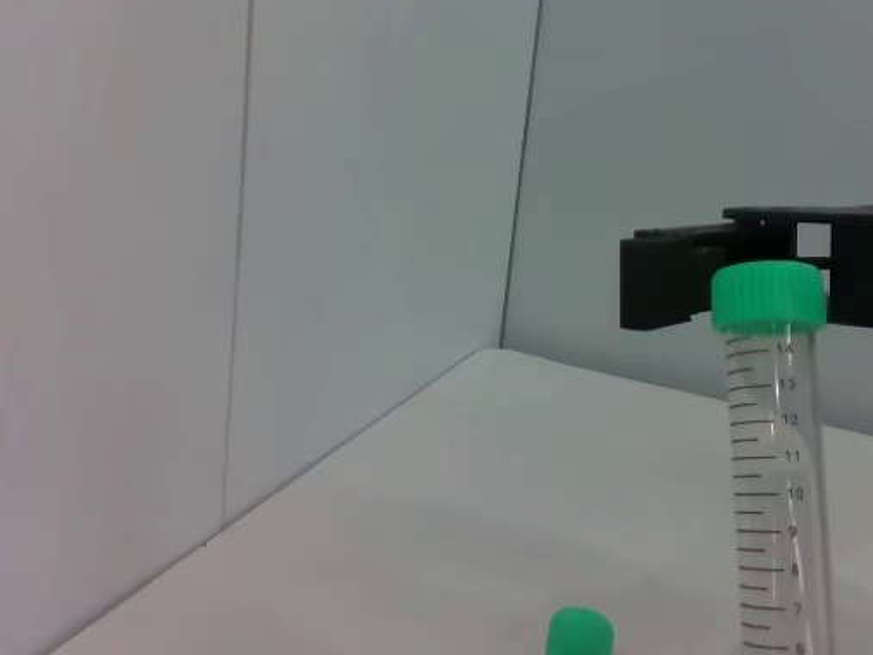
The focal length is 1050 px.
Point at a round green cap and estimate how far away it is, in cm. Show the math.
Location: (579, 630)
Opposite edges: (548, 630), (613, 630)
Apparent span = 613 − 548 = 65 px
Real span ≈ 2.0 cm
Distance from the camera = focal length × real span ÷ apparent span = 1050 × 2.0 ÷ 65 = 32.3 cm
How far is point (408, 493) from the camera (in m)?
0.637
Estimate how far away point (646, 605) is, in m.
0.554
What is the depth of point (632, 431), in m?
0.779
